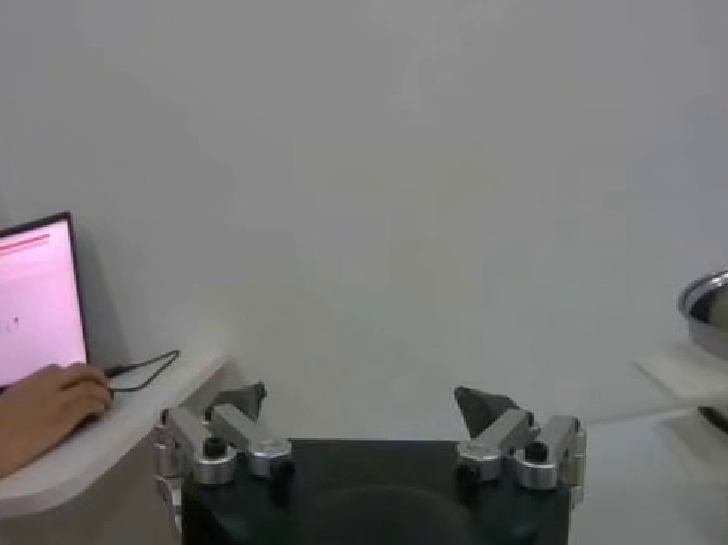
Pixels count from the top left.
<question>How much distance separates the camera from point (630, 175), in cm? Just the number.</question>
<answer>60.4</answer>
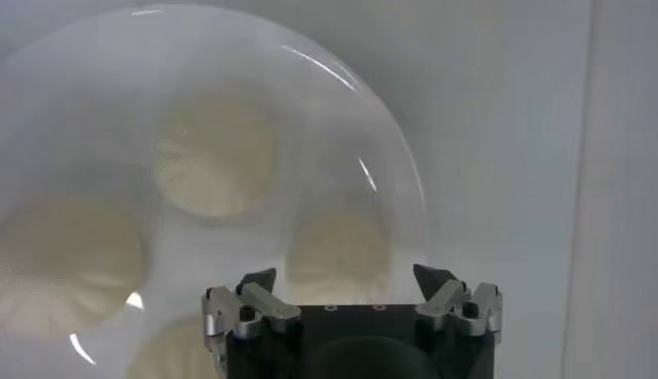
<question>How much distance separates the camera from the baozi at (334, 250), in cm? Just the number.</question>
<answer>26.0</answer>
